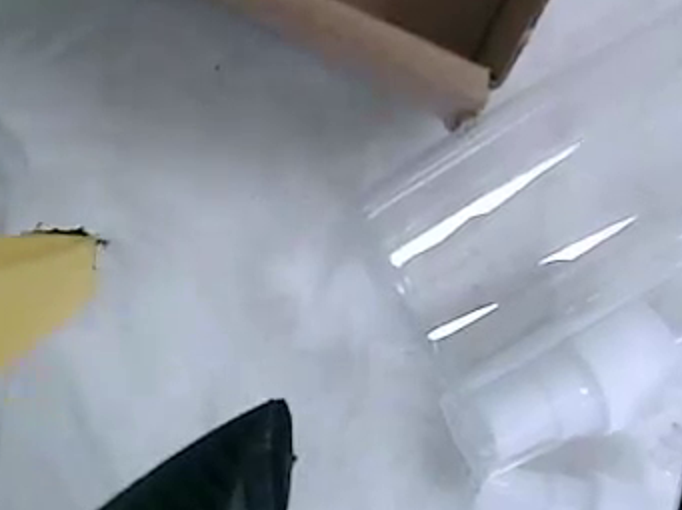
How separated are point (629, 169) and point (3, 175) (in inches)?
4.94

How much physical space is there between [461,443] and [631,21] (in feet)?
0.29

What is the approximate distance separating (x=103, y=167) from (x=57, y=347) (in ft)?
0.13

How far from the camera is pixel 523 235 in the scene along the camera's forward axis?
0.18m

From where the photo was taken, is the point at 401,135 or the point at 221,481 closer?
the point at 221,481

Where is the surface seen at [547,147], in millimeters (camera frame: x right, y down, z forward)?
(41, -21, 180)

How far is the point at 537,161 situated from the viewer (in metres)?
0.18

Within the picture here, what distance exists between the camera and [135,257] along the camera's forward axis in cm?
18.5

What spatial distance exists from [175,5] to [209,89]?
0.02 metres

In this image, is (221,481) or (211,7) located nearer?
(221,481)

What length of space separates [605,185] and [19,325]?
0.11 meters

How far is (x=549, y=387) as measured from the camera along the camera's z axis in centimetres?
17.1

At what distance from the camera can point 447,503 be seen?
18.8 cm

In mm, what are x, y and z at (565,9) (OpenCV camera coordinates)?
(43, -47, 178)

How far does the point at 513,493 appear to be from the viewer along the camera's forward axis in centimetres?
17.9

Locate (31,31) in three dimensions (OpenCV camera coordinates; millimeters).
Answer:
(-61, -44, 182)

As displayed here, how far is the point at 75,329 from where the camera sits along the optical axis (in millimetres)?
187

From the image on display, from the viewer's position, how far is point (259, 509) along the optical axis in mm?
121

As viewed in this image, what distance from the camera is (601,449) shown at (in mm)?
183

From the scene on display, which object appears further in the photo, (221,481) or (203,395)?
(203,395)
